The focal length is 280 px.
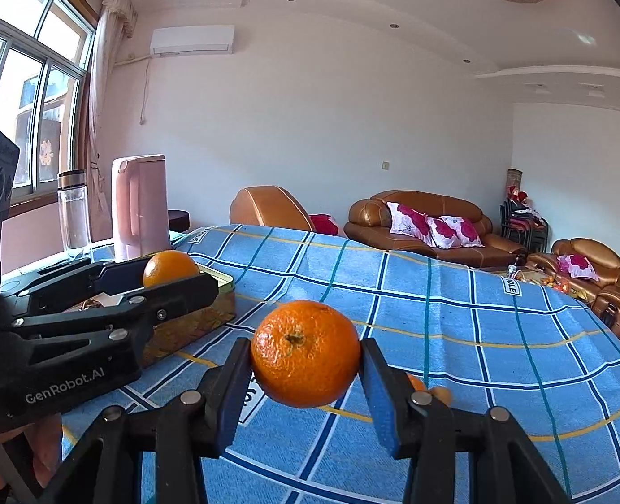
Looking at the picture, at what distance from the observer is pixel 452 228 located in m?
2.612

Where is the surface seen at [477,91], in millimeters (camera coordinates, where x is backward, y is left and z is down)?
(-2935, -2414, -2370)

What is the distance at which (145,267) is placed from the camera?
0.149m

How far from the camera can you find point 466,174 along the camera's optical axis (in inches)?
126.95

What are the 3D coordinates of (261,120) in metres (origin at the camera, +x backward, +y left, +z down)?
(-2.383, 0.454, -1.259)

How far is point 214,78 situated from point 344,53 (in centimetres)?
136.9

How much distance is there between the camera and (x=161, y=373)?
22.6 centimetres

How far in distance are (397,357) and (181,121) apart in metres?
2.639

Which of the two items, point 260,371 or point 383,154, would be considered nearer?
point 260,371

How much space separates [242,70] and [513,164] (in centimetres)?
416.8

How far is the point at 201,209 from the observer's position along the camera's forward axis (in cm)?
246.8

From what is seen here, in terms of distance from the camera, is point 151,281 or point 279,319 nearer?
point 279,319

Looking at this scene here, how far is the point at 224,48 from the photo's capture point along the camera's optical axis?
1.963 meters

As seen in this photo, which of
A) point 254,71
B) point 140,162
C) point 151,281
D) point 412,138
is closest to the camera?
point 151,281

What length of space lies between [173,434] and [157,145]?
2.724 meters

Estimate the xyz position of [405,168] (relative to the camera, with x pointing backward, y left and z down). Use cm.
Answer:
(-295.7, -110.7, -97.4)

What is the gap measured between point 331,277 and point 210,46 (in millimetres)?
2601

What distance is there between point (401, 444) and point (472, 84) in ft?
14.435

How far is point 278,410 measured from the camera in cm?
20.2

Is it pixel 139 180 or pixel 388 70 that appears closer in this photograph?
pixel 139 180

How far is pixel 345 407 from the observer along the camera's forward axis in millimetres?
210

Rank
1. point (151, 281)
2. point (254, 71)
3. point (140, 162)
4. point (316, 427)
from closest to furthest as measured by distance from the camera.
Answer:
1. point (151, 281)
2. point (316, 427)
3. point (140, 162)
4. point (254, 71)

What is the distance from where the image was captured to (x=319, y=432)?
0.602 ft
